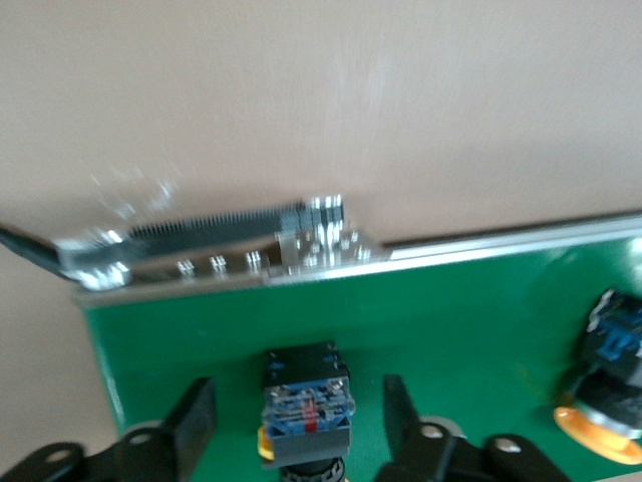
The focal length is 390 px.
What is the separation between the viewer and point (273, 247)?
18.8cm

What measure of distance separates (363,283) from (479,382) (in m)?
0.083

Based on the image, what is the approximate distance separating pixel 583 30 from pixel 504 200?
108mm

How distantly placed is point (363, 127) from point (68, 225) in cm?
17.3

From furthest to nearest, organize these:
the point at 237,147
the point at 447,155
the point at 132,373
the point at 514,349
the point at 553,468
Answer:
the point at 447,155, the point at 237,147, the point at 514,349, the point at 132,373, the point at 553,468

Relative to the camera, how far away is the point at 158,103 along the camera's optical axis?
0.667 ft

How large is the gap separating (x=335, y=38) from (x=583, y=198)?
0.636 ft

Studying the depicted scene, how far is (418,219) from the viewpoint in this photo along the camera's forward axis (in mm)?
244

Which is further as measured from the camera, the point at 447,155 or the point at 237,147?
the point at 447,155

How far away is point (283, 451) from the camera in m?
0.154

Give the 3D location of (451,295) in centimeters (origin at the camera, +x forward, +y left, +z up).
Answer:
(18.0, -5.9, -2.3)

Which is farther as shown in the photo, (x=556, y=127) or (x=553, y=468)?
(x=556, y=127)

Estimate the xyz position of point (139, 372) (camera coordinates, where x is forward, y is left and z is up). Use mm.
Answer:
(169, 81, -56)

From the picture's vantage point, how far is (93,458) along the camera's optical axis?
0.109 metres

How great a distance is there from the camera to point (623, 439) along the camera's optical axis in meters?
0.189

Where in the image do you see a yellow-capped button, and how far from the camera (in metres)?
(306, 403), 0.156 metres

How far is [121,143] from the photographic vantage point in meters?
0.205

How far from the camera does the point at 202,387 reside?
14.4cm
